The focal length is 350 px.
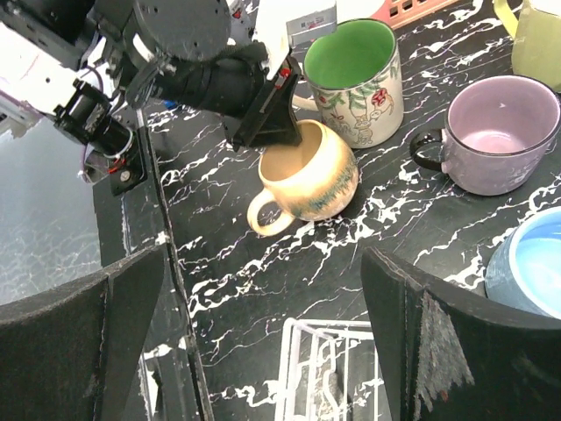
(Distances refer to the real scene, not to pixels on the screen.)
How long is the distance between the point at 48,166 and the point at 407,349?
80.3 centimetres

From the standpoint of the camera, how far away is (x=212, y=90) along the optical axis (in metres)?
0.284

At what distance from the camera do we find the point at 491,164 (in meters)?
0.301

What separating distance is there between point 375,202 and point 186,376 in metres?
0.304

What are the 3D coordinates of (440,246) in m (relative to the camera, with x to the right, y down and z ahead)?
(0.167, 0.035, 0.359)

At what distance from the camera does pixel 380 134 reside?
41.8 cm

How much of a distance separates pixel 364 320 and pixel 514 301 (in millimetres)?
140

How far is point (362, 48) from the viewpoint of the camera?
16.09 inches

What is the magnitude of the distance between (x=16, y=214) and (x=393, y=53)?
738mm

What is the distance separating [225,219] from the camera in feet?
1.562

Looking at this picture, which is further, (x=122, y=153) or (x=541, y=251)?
(x=122, y=153)

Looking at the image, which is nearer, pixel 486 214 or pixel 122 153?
pixel 486 214

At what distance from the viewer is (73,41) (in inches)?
9.20

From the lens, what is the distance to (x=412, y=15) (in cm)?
48.9

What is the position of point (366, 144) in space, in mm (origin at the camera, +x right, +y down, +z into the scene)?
(107, -87, 431)

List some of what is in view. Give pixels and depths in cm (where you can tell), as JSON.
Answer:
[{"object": "green-lined cup", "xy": [351, 53], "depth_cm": 41.4}, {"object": "green-lined mug", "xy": [355, 83]}]

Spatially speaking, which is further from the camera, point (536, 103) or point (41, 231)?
point (41, 231)

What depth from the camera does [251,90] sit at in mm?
297
